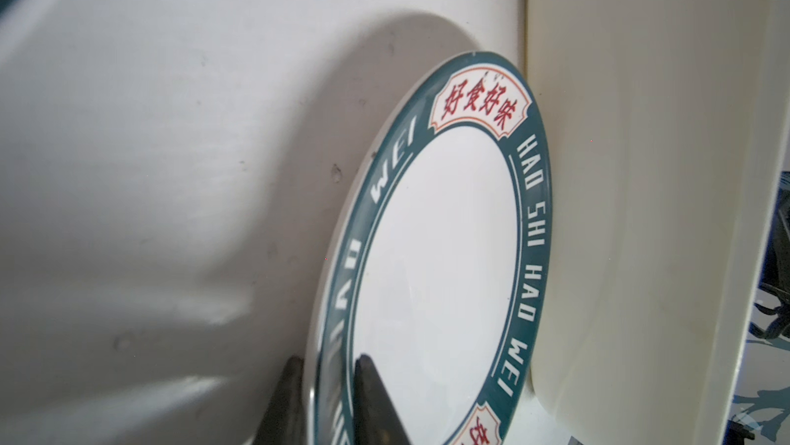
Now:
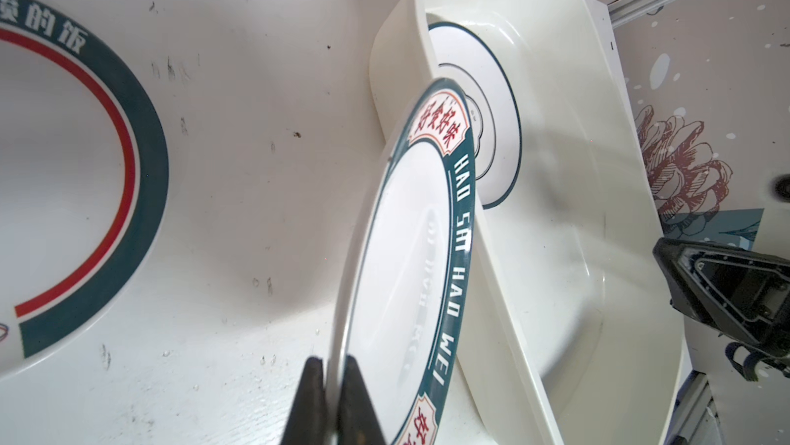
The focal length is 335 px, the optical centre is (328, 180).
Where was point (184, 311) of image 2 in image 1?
[176, 226]
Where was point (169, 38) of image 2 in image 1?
out of view
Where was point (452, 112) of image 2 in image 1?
moved
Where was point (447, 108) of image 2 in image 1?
moved
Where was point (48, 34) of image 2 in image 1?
out of view
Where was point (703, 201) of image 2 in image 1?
hidden
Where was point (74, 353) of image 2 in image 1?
out of view
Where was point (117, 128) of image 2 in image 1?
out of view
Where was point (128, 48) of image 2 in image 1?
out of view
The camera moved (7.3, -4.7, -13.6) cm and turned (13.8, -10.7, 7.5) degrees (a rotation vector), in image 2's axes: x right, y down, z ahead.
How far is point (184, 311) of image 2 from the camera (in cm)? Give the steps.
In image 1: (176, 226)
Lens distortion: small
With the camera's turn undone = (176, 226) rotated by (-13.8, 10.7, -7.5) degrees = (251, 323)
Disparity in x = 251 - 184 = 67 px
Pixels from centre = 251 - 328 = -77 px
Depth = (focal length * move right - pixels from centre * move ahead) / disparity = (335 * 7.3 - (-77) * (-13.6)) / 67 = (2445.5 - 1047.2) / 67 = 1398.3 / 67 = 20.9 cm
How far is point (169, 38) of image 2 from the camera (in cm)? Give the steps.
In image 1: out of view, so can't triangulate
Estimated depth ≈ 22.7 cm
